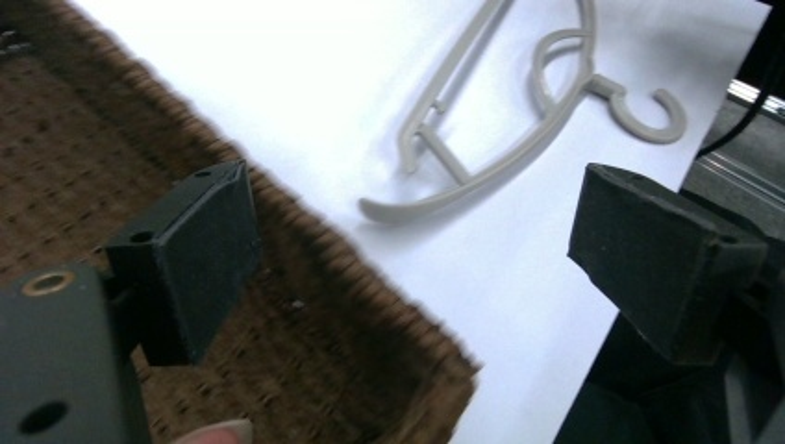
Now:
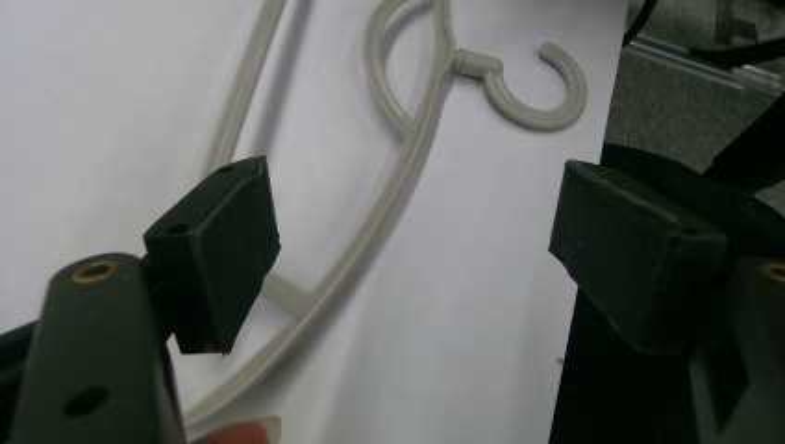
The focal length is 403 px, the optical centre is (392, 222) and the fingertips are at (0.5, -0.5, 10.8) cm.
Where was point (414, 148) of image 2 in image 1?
[551, 124]
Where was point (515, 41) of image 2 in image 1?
[638, 83]
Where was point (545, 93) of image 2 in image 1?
[653, 118]
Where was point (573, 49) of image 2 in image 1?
[681, 96]
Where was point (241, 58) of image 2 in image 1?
[448, 45]
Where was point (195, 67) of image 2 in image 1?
[417, 43]
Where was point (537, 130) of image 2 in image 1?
[642, 139]
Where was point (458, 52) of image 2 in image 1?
[595, 76]
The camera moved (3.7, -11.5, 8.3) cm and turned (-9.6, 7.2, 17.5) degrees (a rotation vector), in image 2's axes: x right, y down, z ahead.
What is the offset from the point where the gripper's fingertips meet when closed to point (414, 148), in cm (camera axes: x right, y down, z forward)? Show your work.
Match in image 1: (551, 124)
Lens distortion: small
Without the rotation = (551, 124) rotated by (9.6, -7.2, -17.5) degrees = (456, 17)
Shift in y = 17 - 148 = -131 px
Pixels from centre = 17 - 222 = -205 px
Depth = (focal length * move down - pixels from centre * move ahead) / shift = (403 * (-11.5) - (-205) * 8.3) / (-131) = (-4634.5 - (-1701.5)) / (-131) = -2933 / (-131) = 22.4 cm
Right of the camera = (x - centre x) * depth / focal length = (414 - 392) * 22.4 / 403 = 1.2 cm
Down from the camera = (y - centre y) * depth / focal length = (148 - 222) * 22.4 / 403 = -4.1 cm
From the fingertips = (right, down, depth) - fingertips = (1.2, -4.1, 22.4) - (0.5, -0.5, 10.8) = (0.7, -3.6, 11.6) cm
If I closed now, would that point be between the fingertips? no
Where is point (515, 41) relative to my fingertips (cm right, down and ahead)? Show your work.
Match in image 1: (638, 83)
Lens distortion: small
Without the rotation = (638, 83) rotated by (9.6, -7.2, -17.5) degrees = (528, -50)
Shift in y = -50 - 41 = -91 px
Pixels from centre = -50 - 222 = -272 px
Depth = (focal length * move down - pixels from centre * move ahead) / shift = (403 * (-11.5) - (-272) * 8.3) / (-91) = (-4634.5 - (-2257.6)) / (-91) = -2376.9 / (-91) = 26.1 cm
Right of the camera = (x - centre x) * depth / focal length = (515 - 392) * 26.1 / 403 = 8.0 cm
Down from the camera = (y - centre y) * depth / focal length = (41 - 222) * 26.1 / 403 = -11.7 cm
From the fingertips = (right, down, depth) - fingertips = (8.0, -11.7, 26.1) - (0.5, -0.5, 10.8) = (7.5, -11.2, 15.3) cm
If I closed now, would that point be between the fingertips? no
